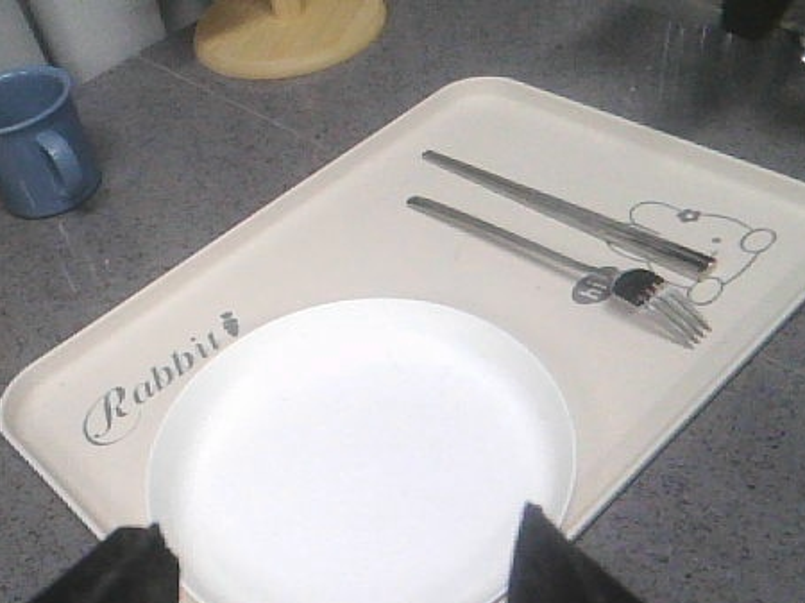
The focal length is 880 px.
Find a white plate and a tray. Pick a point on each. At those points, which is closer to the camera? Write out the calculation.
White plate: at (349, 464), depth: about 39.1 cm
Tray: at (83, 410), depth: about 44.0 cm
Depths: 39.1 < 44.0
Closer: white plate
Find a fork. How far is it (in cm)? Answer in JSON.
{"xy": [639, 287], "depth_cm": 42.5}
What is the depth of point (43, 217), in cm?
56.3
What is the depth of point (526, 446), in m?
0.379
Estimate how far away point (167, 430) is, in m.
0.399
